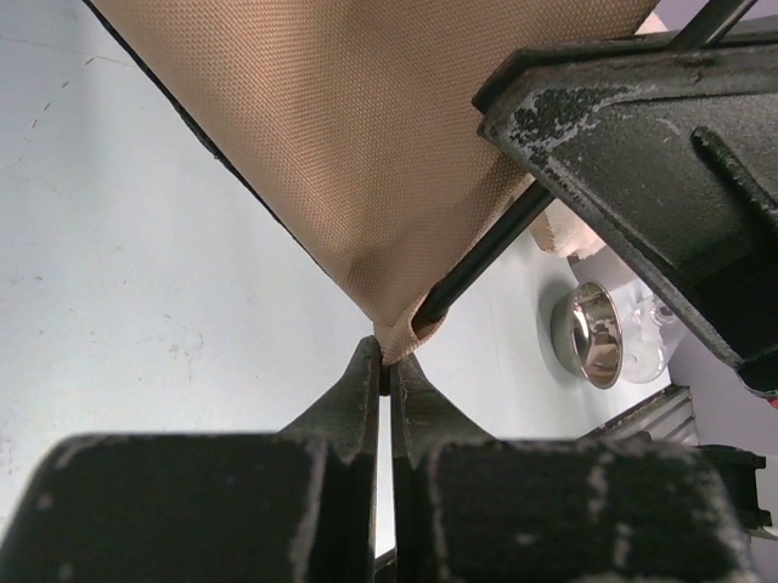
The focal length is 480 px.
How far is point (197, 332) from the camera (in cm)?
25.4
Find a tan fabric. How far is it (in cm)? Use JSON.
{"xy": [333, 102], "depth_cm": 11.2}
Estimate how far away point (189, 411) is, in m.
0.244
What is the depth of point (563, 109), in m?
0.077
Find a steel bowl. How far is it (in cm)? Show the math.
Position in the image: (585, 318)
Endpoints: (577, 288), (597, 387)
Size in pixels = √((597 - 577)² + (387 - 288)²) = 101 px
Real size ≈ 10.9 cm
Distance from the camera = focal length · real size / size in pixels = 480 · 10.9 / 101 = 51.8 cm
